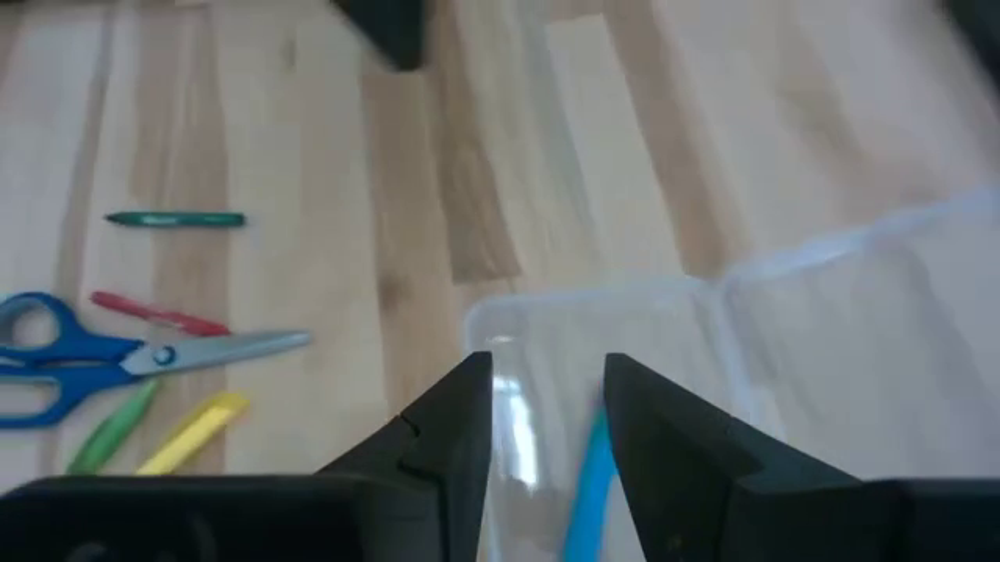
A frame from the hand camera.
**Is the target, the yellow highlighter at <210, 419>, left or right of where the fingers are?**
left

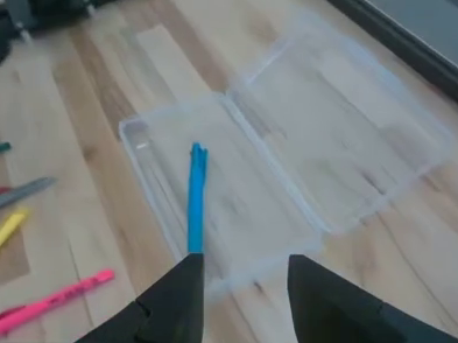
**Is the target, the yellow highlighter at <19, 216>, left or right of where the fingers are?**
left

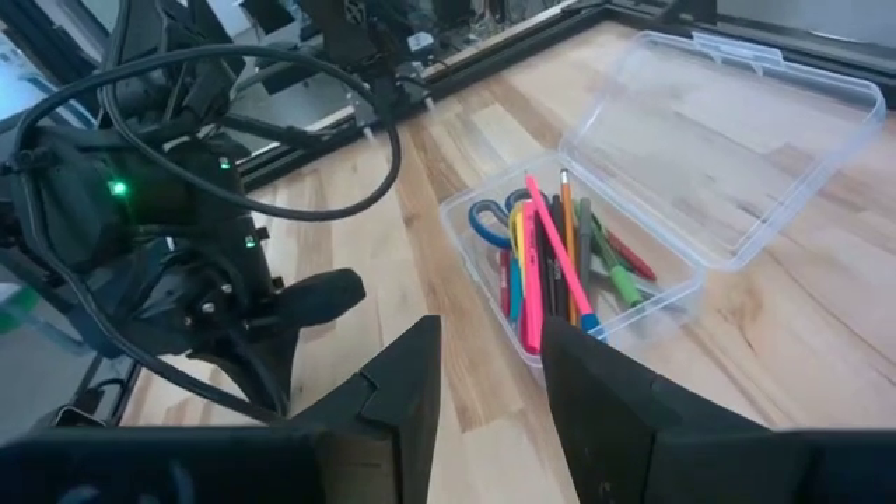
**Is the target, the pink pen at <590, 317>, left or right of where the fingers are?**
right

